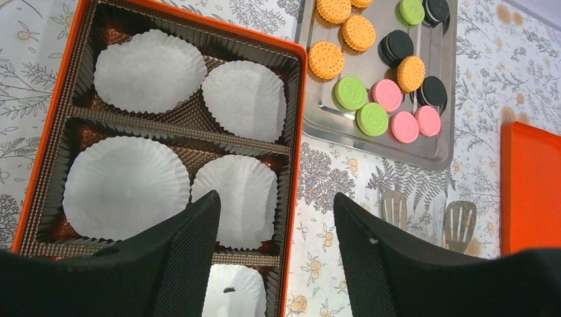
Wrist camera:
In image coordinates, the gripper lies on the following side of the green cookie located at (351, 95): left.
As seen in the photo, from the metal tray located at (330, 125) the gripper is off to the left.
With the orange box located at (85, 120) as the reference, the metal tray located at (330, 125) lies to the right in the picture.
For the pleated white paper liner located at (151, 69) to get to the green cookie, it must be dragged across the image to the right.
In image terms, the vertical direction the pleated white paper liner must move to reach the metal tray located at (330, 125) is down.
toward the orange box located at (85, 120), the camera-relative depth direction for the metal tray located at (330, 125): closer
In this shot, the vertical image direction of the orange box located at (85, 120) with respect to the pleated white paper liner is down.
